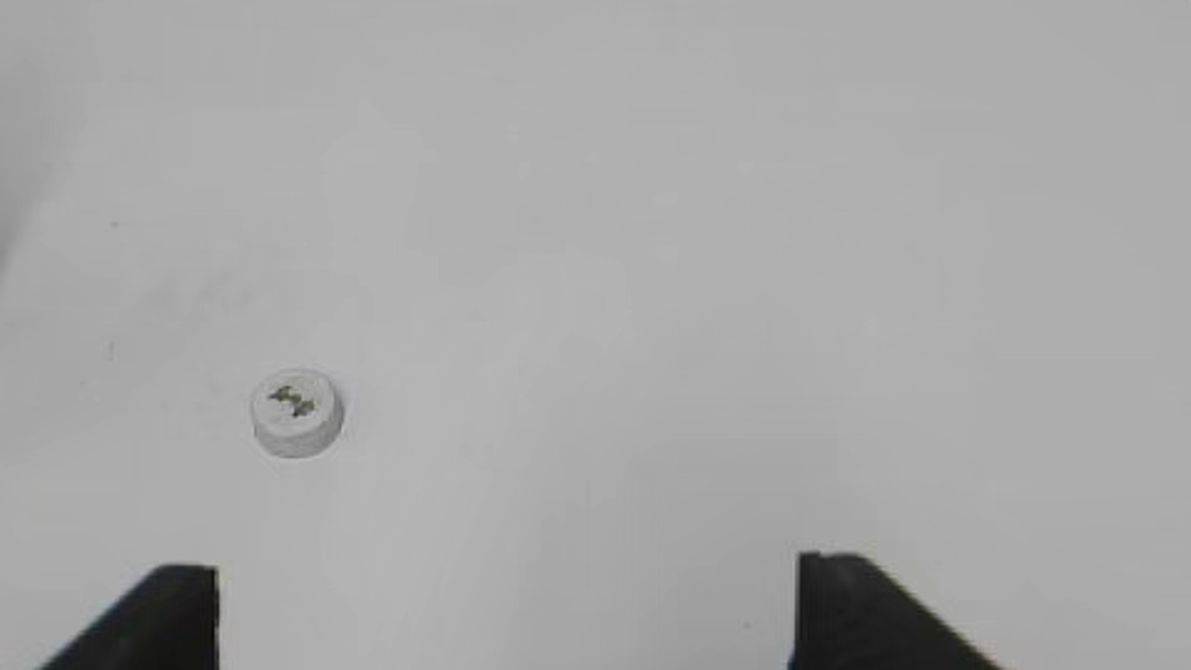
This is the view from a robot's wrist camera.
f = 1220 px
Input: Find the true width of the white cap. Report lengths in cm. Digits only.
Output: 3.0
